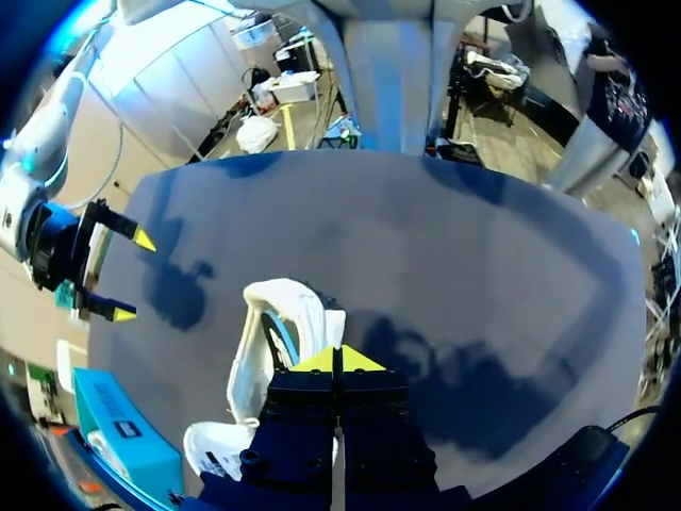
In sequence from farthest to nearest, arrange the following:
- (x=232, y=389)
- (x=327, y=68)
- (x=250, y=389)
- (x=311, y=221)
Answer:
1. (x=327, y=68)
2. (x=311, y=221)
3. (x=250, y=389)
4. (x=232, y=389)

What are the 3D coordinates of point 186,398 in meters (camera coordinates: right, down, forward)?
(-0.260, 0.236, 0.265)

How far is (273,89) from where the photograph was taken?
1.66 m

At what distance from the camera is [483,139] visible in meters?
1.25

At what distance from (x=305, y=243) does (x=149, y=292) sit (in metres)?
0.38

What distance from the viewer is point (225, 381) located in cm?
26.7

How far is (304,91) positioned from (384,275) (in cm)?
217.7

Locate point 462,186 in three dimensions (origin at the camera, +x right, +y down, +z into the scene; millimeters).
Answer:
(194, -116, 303)

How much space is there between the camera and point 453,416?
197 millimetres

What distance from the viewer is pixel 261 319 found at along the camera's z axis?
0.21 meters

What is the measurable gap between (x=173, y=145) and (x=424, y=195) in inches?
87.89

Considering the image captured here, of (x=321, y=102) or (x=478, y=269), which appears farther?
(x=321, y=102)

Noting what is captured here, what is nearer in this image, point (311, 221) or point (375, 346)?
point (375, 346)

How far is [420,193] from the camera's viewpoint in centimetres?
31.3

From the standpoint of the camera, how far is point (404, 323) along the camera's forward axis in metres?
0.26

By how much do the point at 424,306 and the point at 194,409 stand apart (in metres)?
0.40

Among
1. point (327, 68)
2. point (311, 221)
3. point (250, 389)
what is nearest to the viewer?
point (250, 389)

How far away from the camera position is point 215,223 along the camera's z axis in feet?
1.24

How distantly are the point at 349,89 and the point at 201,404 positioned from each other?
84.9cm

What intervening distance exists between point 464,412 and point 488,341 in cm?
9.5

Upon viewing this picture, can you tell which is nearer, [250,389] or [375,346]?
[250,389]

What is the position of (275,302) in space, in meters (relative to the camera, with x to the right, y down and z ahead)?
(-0.052, 0.034, 0.176)

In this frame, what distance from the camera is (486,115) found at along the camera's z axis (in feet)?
4.42
